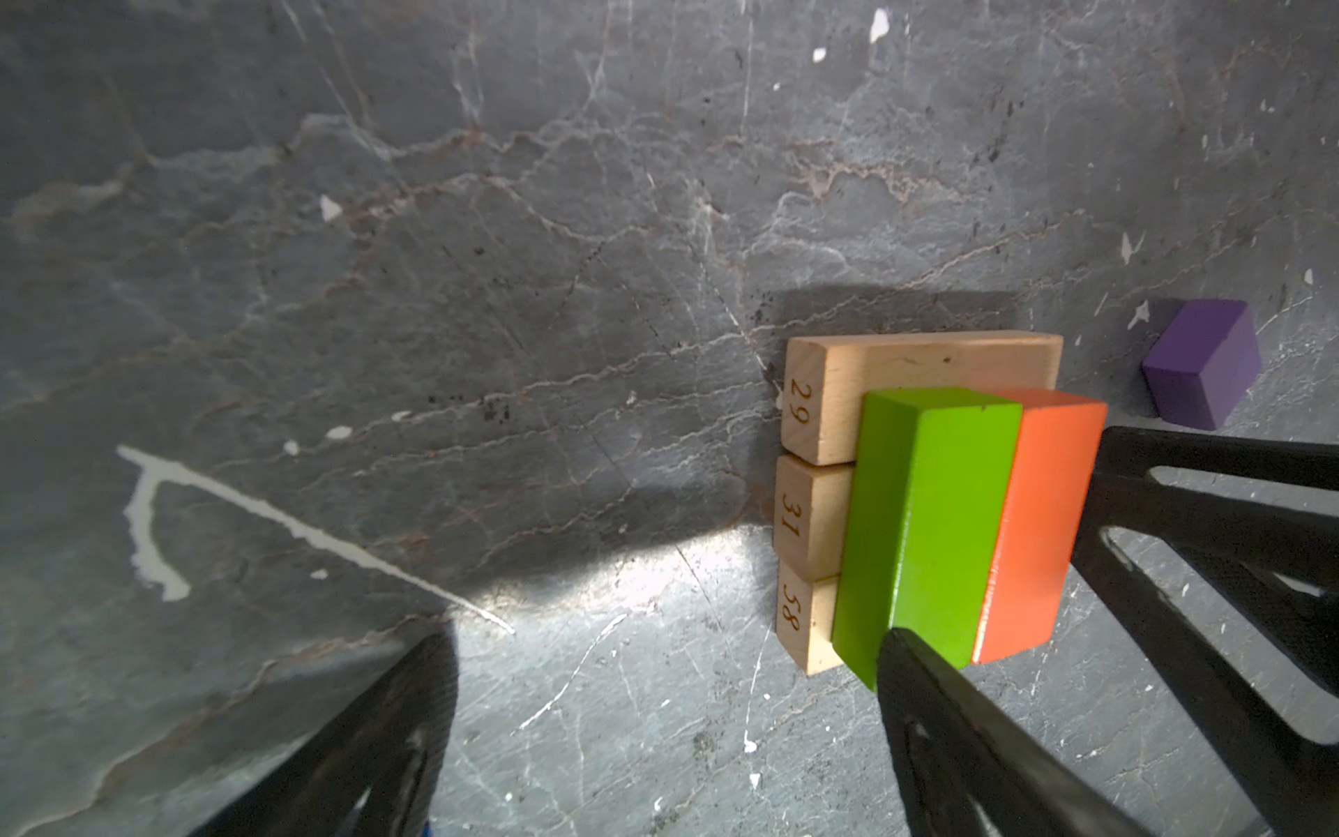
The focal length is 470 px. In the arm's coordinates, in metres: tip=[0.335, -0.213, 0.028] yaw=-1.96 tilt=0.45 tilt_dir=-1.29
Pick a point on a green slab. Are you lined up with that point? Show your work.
Green slab: at (936, 437)
Spot straight below the gripper: (639, 612)
Error right in the picture: about 0.052 m
Error up in the picture: about 0.043 m
Picture right, in the arm's axes = (cos(yaw), sin(yaw)) = (cos(-1.96), sin(-1.96)) = (-0.379, -0.925)
Picture up, in the arm's axes = (-sin(yaw), cos(yaw)) = (0.925, -0.379)
Move = error right * picture right + error up * picture up = 0.052 * (-0.379, -0.925) + 0.043 * (0.925, -0.379) = (0.020, -0.064) m
Goal = tip + move = (0.335, -0.213) + (0.020, -0.064) = (0.355, -0.277) m
Length of the move = sqrt(0.020^2 + (-0.064)^2) = 0.067 m
Lined up (within 0.02 m)? 0.067 >= 0.02, so no
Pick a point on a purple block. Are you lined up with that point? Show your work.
Purple block: at (1201, 364)
Spot straight below the gripper: (639, 612)
Error right in the picture: about 0.182 m
Error up in the picture: about 0.047 m
Picture right, in the arm's axes = (cos(yaw), sin(yaw)) = (cos(-1.96), sin(-1.96)) = (-0.379, -0.925)
Picture up, in the arm's axes = (-sin(yaw), cos(yaw)) = (0.925, -0.379)
Move = error right * picture right + error up * picture up = 0.182 * (-0.379, -0.925) + 0.047 * (0.925, -0.379) = (-0.026, -0.186) m
Goal = tip + move = (0.335, -0.213) + (-0.026, -0.186) = (0.309, -0.399) m
Length of the move = sqrt((-0.026)^2 + (-0.186)^2) = 0.188 m
Lined up (within 0.02 m)? 0.188 >= 0.02, so no
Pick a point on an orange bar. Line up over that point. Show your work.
Orange bar: at (1062, 420)
Spot straight below the gripper: (639, 612)
Error right in the picture: about 0.089 m
Error up in the picture: about 0.042 m
Picture right, in the arm's axes = (cos(yaw), sin(yaw)) = (cos(-1.96), sin(-1.96)) = (-0.379, -0.925)
Picture up, in the arm's axes = (-sin(yaw), cos(yaw)) = (0.925, -0.379)
Move = error right * picture right + error up * picture up = 0.089 * (-0.379, -0.925) + 0.042 * (0.925, -0.379) = (0.005, -0.098) m
Goal = tip + move = (0.335, -0.213) + (0.005, -0.098) = (0.340, -0.311) m
Length of the move = sqrt(0.005^2 + (-0.098)^2) = 0.098 m
Lined up to begin with (within 0.02 m)? 0.098 >= 0.02, so no
